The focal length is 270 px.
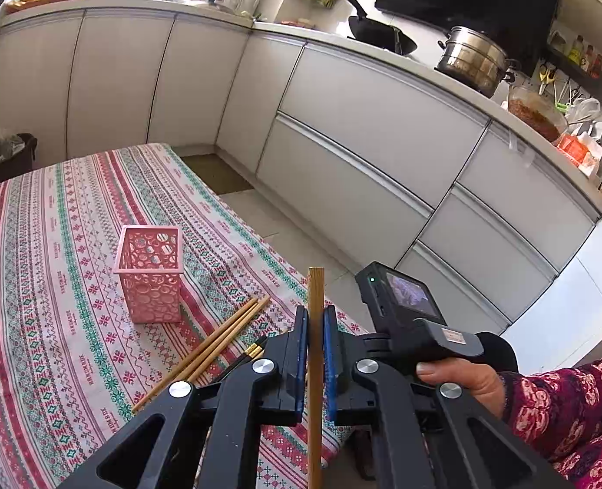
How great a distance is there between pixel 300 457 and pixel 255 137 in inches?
45.95

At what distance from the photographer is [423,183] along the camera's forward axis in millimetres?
715

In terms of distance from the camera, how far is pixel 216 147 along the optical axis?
1.36 meters

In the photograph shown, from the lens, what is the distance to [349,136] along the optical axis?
0.83 m

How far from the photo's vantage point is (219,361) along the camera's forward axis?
0.29 m

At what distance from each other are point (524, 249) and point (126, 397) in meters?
0.89

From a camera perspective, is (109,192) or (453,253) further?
(453,253)

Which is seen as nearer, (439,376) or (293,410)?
(293,410)

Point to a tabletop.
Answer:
(35, 295)

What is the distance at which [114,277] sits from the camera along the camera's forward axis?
31.8 centimetres

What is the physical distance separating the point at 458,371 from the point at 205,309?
31.0 centimetres

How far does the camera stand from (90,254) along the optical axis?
322mm

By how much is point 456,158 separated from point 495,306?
45.8 centimetres

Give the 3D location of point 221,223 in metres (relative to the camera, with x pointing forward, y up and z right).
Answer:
(0.492, 0.040, -0.151)

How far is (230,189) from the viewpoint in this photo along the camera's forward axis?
1190mm

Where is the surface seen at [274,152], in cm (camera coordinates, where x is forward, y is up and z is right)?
(107.6, 38.4, -11.3)

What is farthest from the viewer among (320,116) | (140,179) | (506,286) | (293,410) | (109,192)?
(320,116)

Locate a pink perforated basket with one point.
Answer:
(150, 280)

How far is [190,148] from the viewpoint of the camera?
125.5cm
